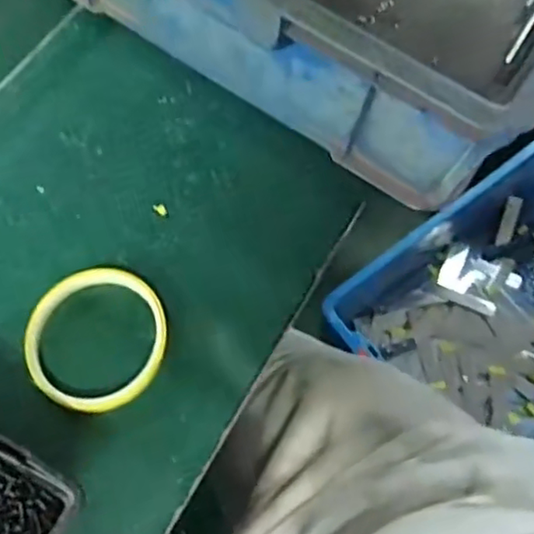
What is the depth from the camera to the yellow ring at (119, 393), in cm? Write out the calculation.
Opposite edges: (95, 267), (95, 415)
Physical size across the view ~ 9.5 cm
Size in pixels = 415 - 267 = 148 px
Focal length ~ 620 px
Distance from the camera = focal length * physical size / size in pixels = 620 * 9.5 / 148 = 39.8 cm
